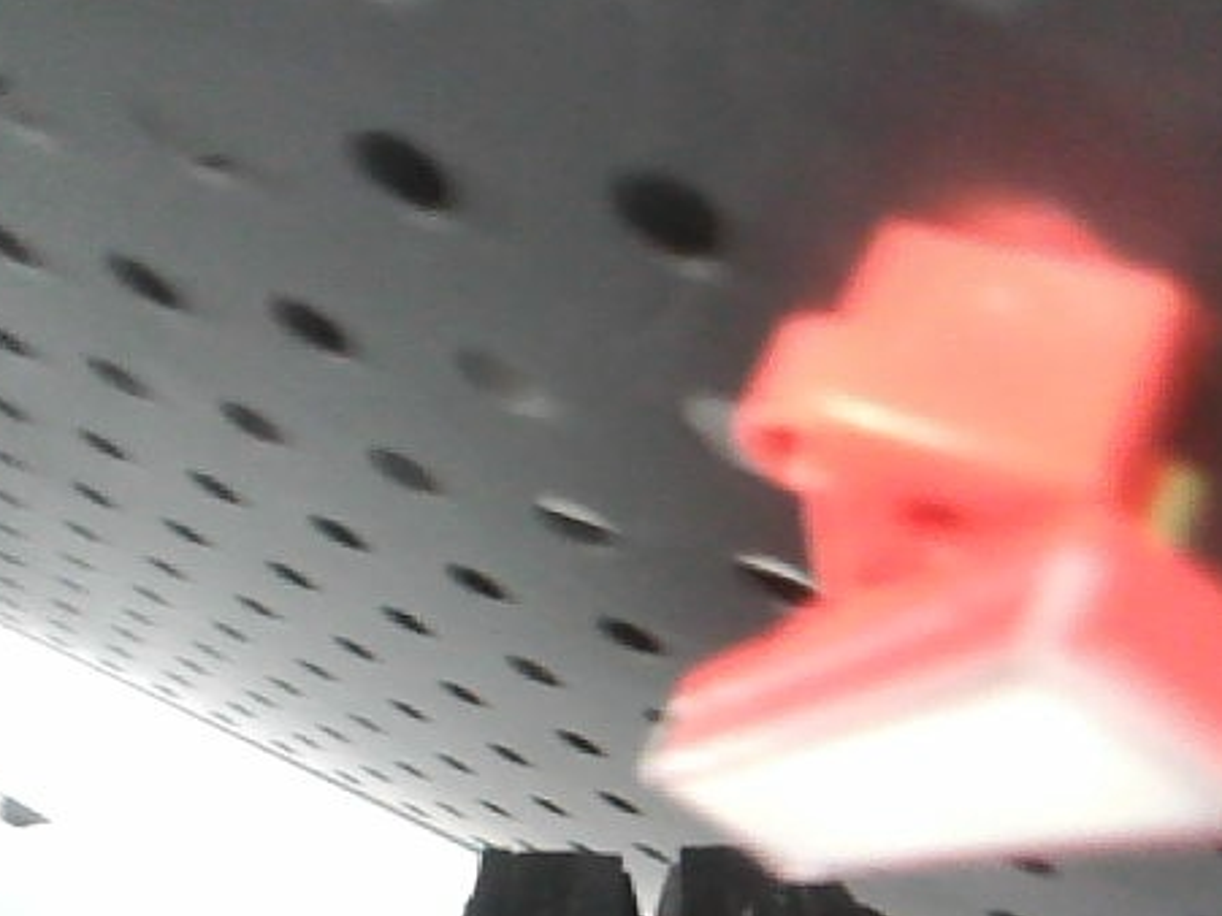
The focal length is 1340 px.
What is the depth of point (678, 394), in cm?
9.1
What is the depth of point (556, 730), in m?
0.17
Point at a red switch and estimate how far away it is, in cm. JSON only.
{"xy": [1012, 673], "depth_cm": 6.3}
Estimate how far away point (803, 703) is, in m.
0.08
